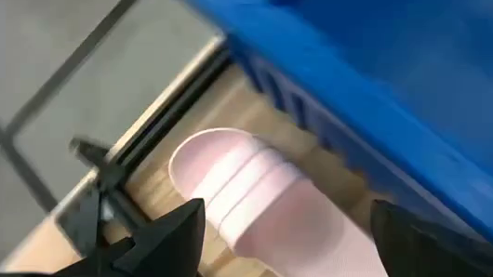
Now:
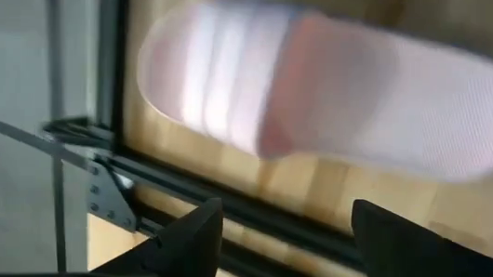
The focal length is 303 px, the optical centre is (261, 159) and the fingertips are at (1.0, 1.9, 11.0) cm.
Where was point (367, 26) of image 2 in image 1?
[333, 202]
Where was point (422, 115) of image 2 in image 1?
[344, 272]
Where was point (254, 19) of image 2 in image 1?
[277, 164]
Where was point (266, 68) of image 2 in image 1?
[268, 198]
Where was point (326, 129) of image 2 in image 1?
[278, 254]
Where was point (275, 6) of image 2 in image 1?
[290, 163]
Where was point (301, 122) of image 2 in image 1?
[269, 240]
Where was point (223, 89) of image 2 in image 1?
[233, 194]
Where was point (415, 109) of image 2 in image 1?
[341, 266]
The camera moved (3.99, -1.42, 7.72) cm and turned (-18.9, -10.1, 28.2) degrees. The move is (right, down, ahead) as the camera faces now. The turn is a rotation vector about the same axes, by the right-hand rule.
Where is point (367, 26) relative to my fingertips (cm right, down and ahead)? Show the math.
Same point in image 1: (333, 202)
Lens distortion: small
Corrected for the turn = (333, 202) rotated by (18.9, 10.1, -28.2) degrees = (381, 47)
Parallax in y = 47 - 26 = 21 px
Pixels from centre = 47 - 159 = -112 px
Depth = (focal length · move down - pixels from centre · move ahead) / parallax = (303 · (-1.42) - (-112) · 7.72) / 21 = (-430.26 - (-864.64)) / 21 = 434.38 / 21 = 20.7 cm
Right of the camera ≈ 7.4 cm
Down from the camera ≈ -9.2 cm
Offset = (right, down, depth) - fingertips = (7.4, -9.2, 20.7) - (1.0, 1.9, 11.0) = (6.4, -11.1, 9.7) cm
Would the fingertips close on that exact spot? no
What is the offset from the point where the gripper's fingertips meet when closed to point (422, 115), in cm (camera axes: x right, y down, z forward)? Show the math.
Same point in image 1: (344, 272)
Lens distortion: small
Corrected for the turn = (344, 272) rotated by (18.9, 10.1, -28.2) degrees = (420, 109)
Parallax in y = 109 - 115 = -6 px, too small to triangulate
Depth by eye ≈ 18.5 cm
Right of the camera ≈ 10.0 cm
Down from the camera ≈ -2.7 cm
Offset = (right, down, depth) - fingertips = (10.0, -2.7, 18.5) - (1.0, 1.9, 11.0) = (9.0, -4.6, 7.5) cm
Would the fingertips close on that exact spot? no
